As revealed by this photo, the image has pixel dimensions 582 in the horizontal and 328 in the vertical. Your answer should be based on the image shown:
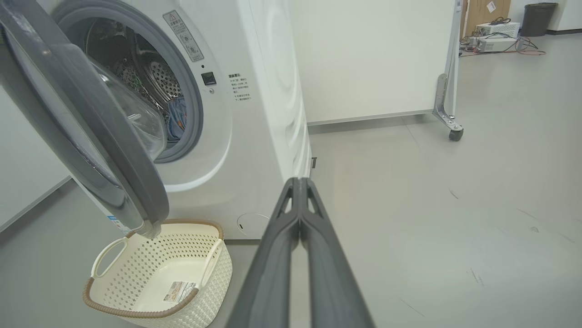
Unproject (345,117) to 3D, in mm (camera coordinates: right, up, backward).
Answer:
(264, 302, -1081)

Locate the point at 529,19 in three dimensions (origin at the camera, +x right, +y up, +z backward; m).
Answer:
(2.056, 1.376, -1.768)

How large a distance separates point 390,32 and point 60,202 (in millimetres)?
1663

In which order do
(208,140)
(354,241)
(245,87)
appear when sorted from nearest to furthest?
(245,87)
(208,140)
(354,241)

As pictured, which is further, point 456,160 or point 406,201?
point 456,160

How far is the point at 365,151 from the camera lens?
3.161 ft

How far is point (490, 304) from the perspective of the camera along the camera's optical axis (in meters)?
0.439

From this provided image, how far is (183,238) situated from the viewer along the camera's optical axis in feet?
2.022

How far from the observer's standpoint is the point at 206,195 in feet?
1.814

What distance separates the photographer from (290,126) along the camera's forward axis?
1.954 ft

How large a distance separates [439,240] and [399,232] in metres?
0.098

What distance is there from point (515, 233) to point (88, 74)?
0.877m

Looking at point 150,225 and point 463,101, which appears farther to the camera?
point 463,101

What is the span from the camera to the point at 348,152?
986mm

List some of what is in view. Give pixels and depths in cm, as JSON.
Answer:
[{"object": "clothes", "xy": [176, 117], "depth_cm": 57.0}]

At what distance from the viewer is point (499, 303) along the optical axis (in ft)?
1.426

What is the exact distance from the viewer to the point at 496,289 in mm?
458

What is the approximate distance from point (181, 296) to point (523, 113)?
5.088 ft
